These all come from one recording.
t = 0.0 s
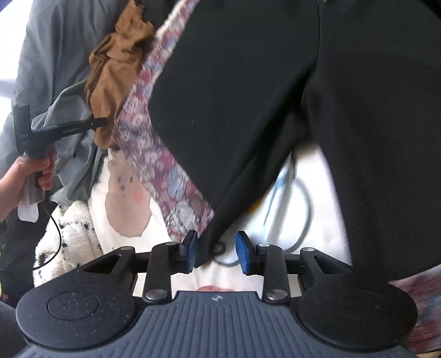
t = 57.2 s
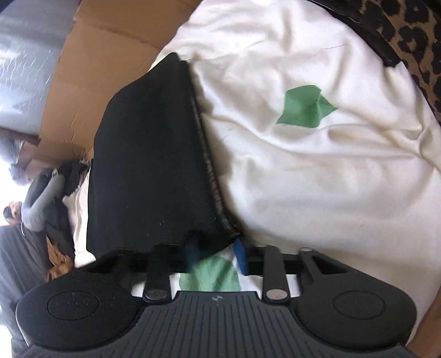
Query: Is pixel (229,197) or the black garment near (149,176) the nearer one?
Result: pixel (229,197)
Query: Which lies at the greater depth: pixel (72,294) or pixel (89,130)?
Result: pixel (89,130)
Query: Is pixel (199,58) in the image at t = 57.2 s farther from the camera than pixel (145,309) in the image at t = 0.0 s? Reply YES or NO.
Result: YES
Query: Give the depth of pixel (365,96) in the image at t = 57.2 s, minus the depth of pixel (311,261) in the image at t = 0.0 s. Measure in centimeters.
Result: 2.4
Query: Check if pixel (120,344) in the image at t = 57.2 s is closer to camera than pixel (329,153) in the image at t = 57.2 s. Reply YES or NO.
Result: YES
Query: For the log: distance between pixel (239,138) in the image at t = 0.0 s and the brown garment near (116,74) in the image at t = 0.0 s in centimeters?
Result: 41.4
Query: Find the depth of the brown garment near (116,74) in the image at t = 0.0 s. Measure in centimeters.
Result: 39.0
